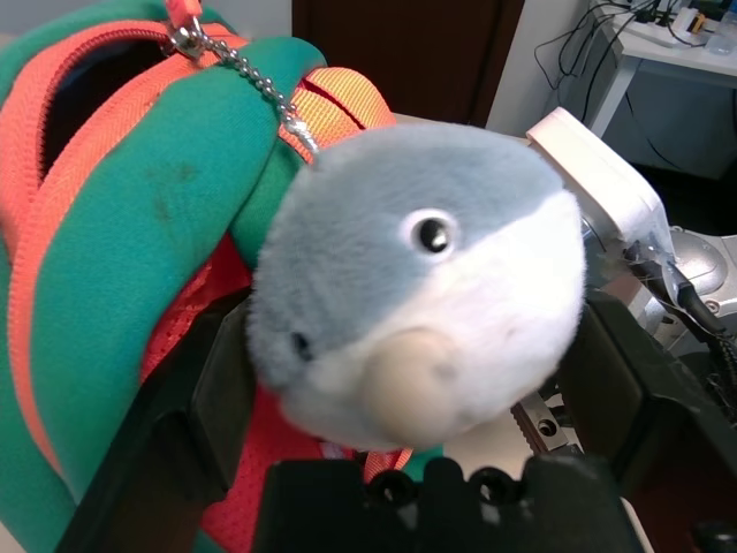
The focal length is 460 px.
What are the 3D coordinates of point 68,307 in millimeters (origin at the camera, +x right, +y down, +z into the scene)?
(-56, 5, 84)

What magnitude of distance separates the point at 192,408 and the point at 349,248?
0.04m

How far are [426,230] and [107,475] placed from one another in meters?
0.06

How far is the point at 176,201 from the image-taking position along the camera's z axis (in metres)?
0.09

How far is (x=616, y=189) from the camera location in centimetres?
12.7

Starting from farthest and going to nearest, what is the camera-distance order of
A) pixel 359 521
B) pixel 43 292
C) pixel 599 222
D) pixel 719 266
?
pixel 719 266 → pixel 599 222 → pixel 43 292 → pixel 359 521

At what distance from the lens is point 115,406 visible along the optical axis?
0.09 metres

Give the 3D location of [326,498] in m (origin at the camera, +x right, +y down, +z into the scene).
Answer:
(-0.006, 0.032, 0.065)

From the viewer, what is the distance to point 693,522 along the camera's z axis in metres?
0.07

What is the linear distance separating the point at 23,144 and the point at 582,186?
140mm

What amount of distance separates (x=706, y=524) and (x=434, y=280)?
2.09 inches

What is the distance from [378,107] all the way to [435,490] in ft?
0.38

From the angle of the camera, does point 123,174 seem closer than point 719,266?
Yes

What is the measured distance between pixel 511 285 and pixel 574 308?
0.051ft

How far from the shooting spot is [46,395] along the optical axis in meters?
0.09

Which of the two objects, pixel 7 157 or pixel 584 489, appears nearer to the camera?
pixel 584 489

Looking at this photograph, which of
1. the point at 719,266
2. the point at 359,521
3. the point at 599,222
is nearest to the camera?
the point at 359,521

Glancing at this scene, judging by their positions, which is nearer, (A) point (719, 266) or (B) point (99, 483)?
(B) point (99, 483)

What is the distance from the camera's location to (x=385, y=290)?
3.19 inches

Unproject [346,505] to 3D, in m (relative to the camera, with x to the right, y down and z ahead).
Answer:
(-0.003, 0.032, 0.064)

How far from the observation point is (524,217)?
3.30 inches

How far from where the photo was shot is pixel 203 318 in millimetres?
98

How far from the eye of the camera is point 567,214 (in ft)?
0.29
